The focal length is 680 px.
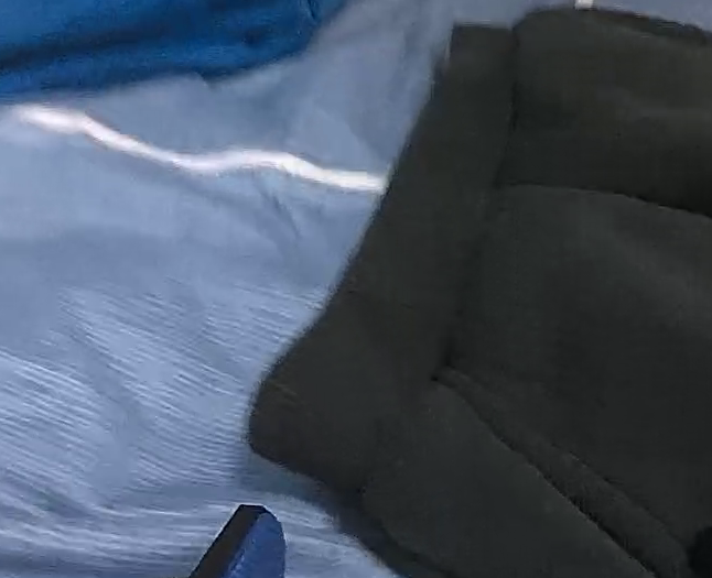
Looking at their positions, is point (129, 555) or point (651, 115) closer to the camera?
point (129, 555)

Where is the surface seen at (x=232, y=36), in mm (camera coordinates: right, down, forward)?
(-53, -100, 257)

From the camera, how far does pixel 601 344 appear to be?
12.3 centimetres

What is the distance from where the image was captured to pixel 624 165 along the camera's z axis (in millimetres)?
169

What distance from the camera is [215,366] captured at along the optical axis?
0.168 m

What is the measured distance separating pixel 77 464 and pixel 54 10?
7.81 inches

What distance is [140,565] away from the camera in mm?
117

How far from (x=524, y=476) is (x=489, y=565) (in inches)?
0.64

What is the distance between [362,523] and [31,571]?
0.068m

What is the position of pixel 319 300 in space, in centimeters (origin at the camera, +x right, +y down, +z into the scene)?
(-1.0, 0.3, 18.5)

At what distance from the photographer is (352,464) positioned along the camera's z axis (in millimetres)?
119

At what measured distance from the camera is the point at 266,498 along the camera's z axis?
0.435 feet

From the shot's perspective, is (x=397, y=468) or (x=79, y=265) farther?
(x=79, y=265)

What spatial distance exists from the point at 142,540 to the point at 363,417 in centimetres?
5.0

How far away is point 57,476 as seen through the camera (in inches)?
5.29

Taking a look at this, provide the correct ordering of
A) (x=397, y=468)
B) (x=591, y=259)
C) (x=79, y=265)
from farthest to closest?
1. (x=79, y=265)
2. (x=591, y=259)
3. (x=397, y=468)

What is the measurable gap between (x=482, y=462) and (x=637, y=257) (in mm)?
59

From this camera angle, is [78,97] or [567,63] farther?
[78,97]

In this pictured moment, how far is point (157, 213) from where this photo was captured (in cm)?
20.7

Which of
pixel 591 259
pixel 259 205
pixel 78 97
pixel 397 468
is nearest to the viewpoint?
pixel 397 468

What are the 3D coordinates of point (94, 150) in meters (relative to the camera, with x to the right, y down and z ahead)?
(-0.094, -0.049, 0.225)

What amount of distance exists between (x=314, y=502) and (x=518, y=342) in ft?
0.168

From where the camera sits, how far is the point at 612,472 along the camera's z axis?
0.106 m
